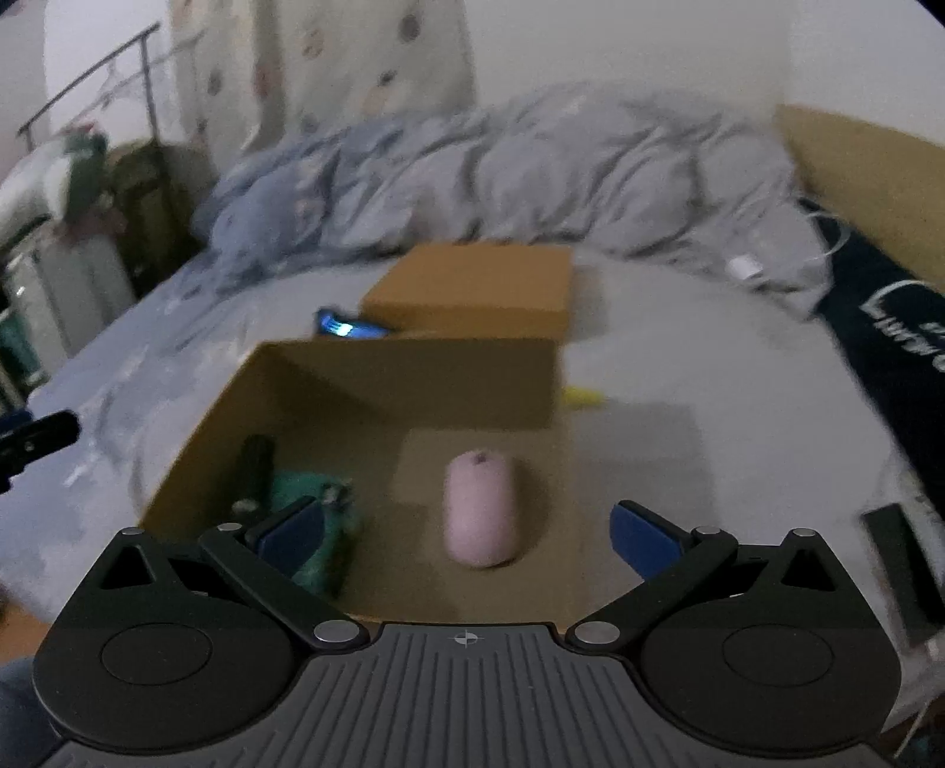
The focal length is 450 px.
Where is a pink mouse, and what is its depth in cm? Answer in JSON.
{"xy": [480, 508], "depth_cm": 33.7}
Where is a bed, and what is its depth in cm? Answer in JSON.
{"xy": [739, 426], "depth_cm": 42.1}
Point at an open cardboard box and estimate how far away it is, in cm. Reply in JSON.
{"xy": [414, 361], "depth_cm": 39.9}
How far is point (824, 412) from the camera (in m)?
0.419
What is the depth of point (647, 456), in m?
0.405
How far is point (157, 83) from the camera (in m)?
1.050
